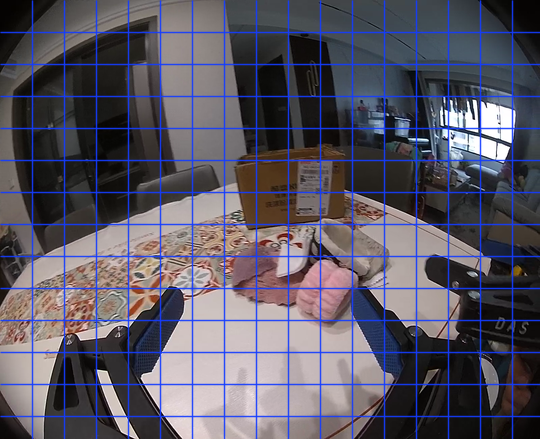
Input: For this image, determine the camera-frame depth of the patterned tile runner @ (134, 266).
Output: I'd estimate 40.0 centimeters.
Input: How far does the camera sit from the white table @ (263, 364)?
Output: About 19.9 centimeters from the camera.
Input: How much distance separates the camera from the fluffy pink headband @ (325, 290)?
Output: Maybe 21.7 centimeters.
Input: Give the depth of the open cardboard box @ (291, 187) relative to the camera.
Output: Around 43.2 centimeters.
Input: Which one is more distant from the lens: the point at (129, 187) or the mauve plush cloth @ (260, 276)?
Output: I'd go with the point at (129, 187).
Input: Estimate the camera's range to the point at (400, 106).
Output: I'd say 312.5 centimeters.
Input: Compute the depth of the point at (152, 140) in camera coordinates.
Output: I'd estimate 138.2 centimeters.
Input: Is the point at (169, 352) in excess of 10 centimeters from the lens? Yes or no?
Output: Yes.
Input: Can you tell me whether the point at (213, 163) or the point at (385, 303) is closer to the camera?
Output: The point at (385, 303), it seems.
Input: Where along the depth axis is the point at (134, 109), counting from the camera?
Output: Maybe 128.5 centimeters.
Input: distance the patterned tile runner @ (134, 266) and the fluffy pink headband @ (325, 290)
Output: Around 41.1 centimeters, point to point.
